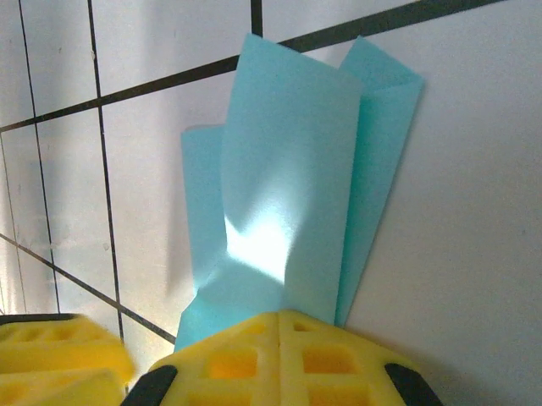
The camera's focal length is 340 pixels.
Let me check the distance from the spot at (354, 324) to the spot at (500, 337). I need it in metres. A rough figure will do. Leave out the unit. 0.03
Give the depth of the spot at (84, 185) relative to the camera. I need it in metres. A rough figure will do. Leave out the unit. 0.18
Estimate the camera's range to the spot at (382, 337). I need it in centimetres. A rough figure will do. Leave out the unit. 8
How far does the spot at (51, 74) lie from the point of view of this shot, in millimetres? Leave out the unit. 187
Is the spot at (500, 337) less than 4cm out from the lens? No
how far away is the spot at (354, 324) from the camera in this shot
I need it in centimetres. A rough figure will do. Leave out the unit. 8
